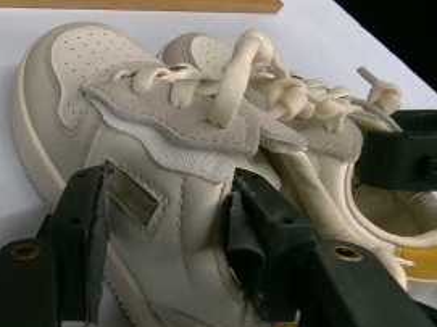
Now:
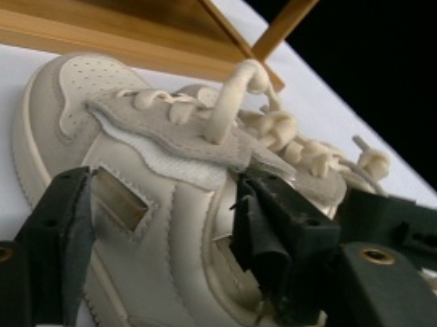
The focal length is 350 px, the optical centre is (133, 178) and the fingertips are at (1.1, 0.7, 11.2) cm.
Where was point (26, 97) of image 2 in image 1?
[20, 84]
